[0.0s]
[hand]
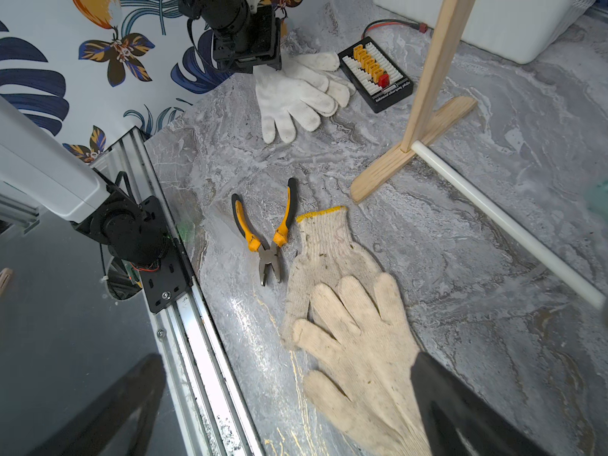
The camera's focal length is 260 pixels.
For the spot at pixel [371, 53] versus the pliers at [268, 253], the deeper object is the spot at pixel [371, 53].
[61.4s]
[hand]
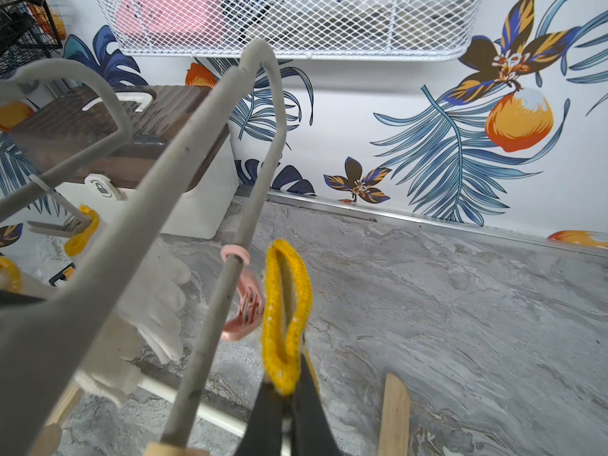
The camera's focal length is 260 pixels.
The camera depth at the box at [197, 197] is 42.3 cm.
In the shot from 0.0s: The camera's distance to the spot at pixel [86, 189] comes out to 28.0 cm.
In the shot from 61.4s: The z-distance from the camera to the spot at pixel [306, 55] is 28.0 cm.
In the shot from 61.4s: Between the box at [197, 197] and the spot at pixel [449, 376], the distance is 44.6 cm.
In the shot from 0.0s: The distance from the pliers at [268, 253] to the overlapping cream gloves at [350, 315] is 13.7 cm.
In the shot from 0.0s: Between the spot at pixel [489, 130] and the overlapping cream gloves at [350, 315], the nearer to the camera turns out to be the overlapping cream gloves at [350, 315].
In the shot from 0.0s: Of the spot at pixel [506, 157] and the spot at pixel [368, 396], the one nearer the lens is the spot at pixel [368, 396].
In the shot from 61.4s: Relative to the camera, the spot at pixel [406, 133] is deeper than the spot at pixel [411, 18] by 20.6 cm.
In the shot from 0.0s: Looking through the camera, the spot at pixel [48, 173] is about 24.7 cm away.
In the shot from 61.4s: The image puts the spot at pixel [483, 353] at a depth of 37.0 cm.
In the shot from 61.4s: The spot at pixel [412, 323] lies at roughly 39.7 cm from the camera.
